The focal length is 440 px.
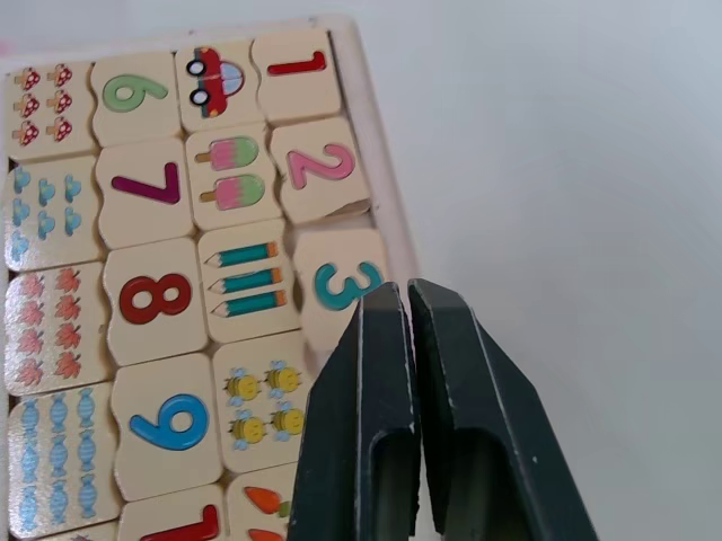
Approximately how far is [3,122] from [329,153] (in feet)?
0.36

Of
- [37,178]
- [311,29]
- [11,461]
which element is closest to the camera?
[11,461]

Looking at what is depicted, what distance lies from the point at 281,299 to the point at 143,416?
1.97 inches

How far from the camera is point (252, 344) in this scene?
0.13 metres

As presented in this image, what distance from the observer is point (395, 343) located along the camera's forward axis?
72mm

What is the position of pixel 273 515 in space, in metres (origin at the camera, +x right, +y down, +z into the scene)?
(-0.024, 0.067, 0.118)

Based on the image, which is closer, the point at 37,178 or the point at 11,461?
the point at 11,461

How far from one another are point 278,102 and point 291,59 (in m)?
0.02

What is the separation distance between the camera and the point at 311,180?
144 mm

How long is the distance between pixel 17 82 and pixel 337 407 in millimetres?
166

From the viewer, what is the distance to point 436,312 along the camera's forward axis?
7.8cm

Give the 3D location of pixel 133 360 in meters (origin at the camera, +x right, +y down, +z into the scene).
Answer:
(-0.066, 0.027, 0.127)

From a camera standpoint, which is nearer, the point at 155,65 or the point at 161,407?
the point at 161,407

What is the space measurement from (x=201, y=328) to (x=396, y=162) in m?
0.08

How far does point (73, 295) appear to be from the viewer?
130mm

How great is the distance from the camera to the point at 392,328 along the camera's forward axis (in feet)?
0.24

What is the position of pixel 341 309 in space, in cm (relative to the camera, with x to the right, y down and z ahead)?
(-0.6, 1.3, 13.4)

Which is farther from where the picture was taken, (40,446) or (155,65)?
(155,65)

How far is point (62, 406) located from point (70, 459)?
0.048 ft

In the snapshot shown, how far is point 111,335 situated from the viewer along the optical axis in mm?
128

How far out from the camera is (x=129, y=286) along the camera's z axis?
0.13 m

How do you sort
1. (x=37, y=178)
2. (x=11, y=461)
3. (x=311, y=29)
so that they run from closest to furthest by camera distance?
(x=11, y=461)
(x=37, y=178)
(x=311, y=29)

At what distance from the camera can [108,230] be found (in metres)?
0.14
